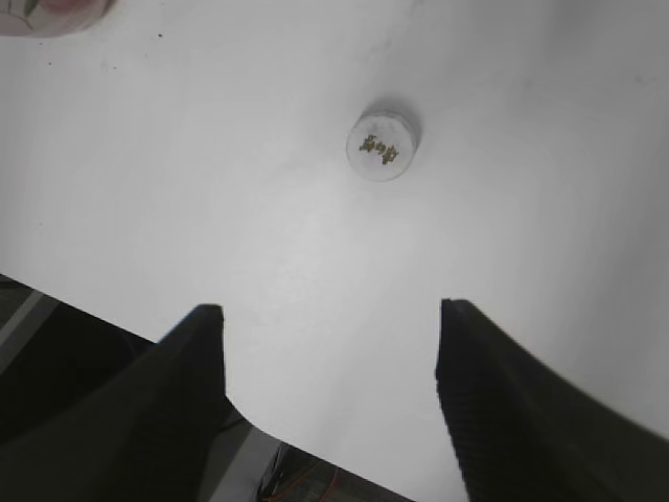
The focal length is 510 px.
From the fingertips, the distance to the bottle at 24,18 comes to 6.7 inches.
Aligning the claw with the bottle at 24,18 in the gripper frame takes 4.4 inches left and 2.6 inches up.
